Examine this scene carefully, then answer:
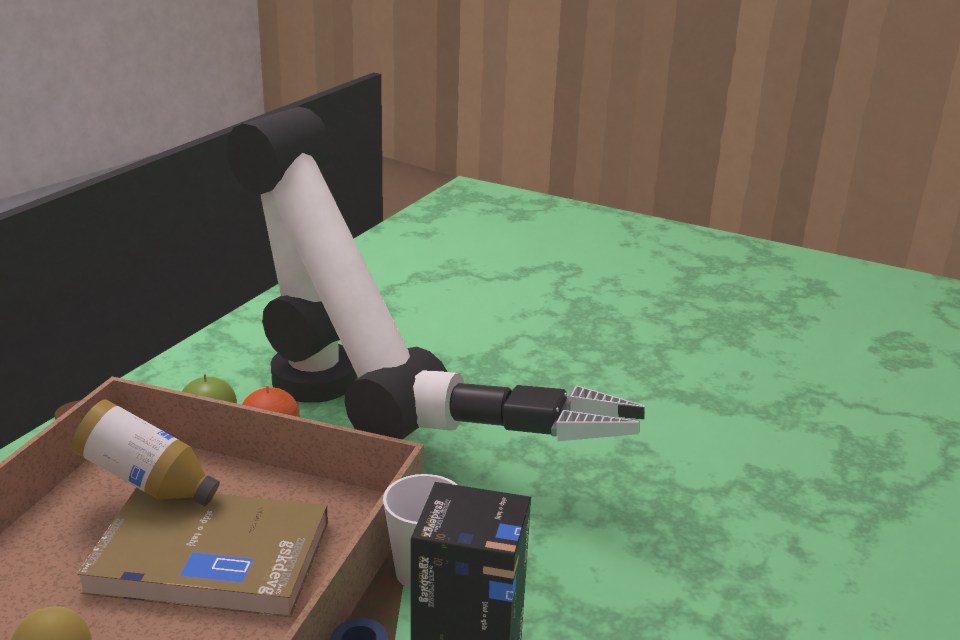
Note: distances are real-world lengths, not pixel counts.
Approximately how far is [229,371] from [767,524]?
72.6cm

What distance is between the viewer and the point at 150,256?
65.46 inches

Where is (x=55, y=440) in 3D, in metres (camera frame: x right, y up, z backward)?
(-0.472, -0.134, -1.153)

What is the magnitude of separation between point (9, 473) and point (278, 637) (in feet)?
1.16

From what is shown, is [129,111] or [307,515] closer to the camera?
[307,515]

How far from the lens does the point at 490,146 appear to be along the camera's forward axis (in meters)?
4.65

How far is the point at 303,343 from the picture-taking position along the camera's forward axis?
130.4 centimetres

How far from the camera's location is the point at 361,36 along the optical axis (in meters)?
4.88

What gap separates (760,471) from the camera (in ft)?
4.08

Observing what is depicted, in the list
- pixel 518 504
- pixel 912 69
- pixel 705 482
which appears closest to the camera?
pixel 518 504

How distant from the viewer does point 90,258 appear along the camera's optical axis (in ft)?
5.08

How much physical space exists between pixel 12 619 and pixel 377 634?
0.35m

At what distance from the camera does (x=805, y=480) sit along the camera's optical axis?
1230mm

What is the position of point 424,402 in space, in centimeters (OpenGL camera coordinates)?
(-6.2, -9.2, -115.7)

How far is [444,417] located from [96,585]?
0.39m

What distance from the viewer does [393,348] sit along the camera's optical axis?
3.896ft

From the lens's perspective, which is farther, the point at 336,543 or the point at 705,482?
the point at 705,482
